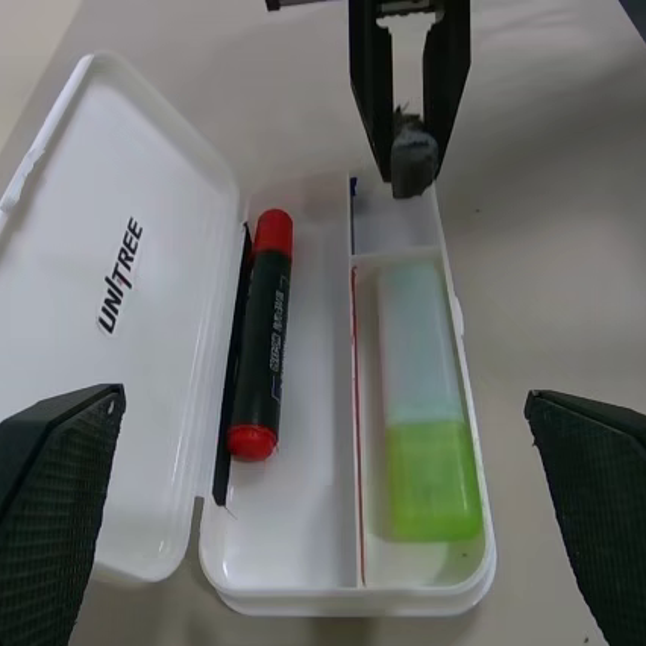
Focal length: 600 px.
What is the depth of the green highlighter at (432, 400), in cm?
20.8
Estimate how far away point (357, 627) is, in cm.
17.7
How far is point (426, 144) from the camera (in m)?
0.22
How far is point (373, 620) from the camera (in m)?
0.18
